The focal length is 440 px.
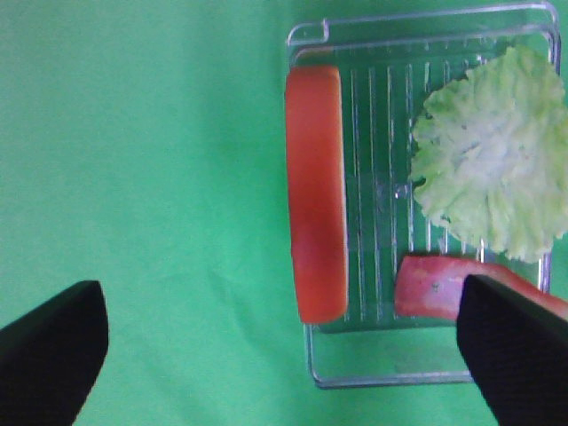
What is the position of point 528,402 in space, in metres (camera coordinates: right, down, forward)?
(0.052, 0.044, 0.092)

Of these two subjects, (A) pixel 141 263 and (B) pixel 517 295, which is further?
(A) pixel 141 263

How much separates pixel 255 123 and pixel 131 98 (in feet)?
0.255

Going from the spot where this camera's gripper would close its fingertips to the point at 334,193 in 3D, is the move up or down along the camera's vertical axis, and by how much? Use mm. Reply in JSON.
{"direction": "up", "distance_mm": 32}

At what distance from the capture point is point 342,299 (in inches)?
6.63

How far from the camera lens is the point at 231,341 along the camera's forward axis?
0.986 ft

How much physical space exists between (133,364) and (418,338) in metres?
0.196

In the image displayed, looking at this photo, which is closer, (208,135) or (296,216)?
(296,216)

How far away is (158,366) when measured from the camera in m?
0.305

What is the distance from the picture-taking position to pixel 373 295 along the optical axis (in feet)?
0.961

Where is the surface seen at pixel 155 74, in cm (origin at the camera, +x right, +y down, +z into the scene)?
(-7.8, -7.3, 27.0)

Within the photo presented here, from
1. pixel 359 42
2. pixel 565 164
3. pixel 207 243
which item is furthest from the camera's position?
pixel 207 243

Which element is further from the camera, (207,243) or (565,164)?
(207,243)

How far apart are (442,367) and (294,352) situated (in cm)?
10.1

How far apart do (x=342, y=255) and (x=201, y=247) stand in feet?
0.485

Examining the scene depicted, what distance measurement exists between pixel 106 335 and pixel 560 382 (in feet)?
0.355

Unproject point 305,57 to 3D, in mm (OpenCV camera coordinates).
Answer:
(14, -83, 266)

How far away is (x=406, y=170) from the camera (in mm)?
277

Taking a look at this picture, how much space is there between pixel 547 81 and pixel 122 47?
0.779 ft

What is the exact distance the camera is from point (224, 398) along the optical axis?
0.308 metres

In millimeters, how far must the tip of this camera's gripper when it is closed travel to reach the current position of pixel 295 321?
185

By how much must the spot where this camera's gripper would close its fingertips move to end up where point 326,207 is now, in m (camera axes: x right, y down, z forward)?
(0.016, -0.027, 0.036)

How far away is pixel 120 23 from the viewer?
0.868 ft

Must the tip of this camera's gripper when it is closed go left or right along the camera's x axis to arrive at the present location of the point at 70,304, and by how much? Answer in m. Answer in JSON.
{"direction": "left", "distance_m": 0.048}

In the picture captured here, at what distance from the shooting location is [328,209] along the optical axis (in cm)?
15.7

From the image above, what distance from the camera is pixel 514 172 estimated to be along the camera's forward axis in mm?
254

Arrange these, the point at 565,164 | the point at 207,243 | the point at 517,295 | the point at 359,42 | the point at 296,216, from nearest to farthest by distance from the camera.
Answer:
the point at 517,295, the point at 296,216, the point at 565,164, the point at 359,42, the point at 207,243
